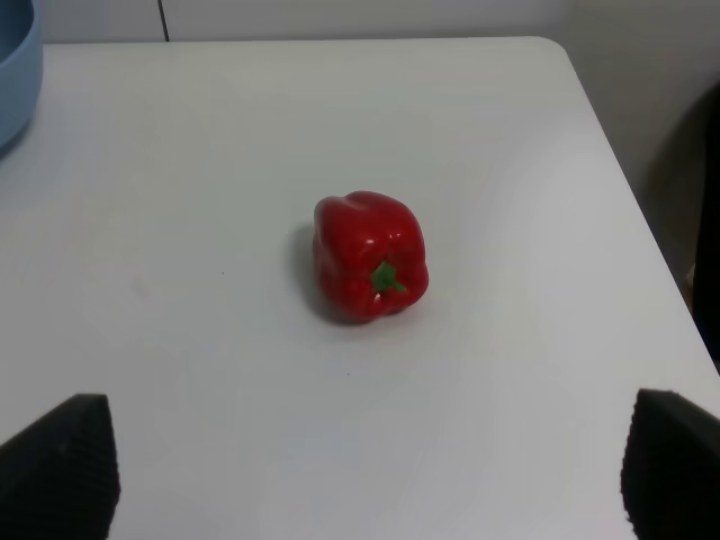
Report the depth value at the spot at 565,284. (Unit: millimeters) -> The spot at 565,284 sits about 482 millimeters away.
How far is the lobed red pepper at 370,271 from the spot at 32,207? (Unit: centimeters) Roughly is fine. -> About 27 centimeters apart.
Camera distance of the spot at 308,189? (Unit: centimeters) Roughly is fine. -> Roughly 53 centimeters.
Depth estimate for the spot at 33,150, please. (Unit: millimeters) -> I'd estimate 544 millimeters.
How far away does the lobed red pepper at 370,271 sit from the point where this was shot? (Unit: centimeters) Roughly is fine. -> It's 42 centimeters away.
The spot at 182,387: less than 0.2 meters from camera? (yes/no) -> no
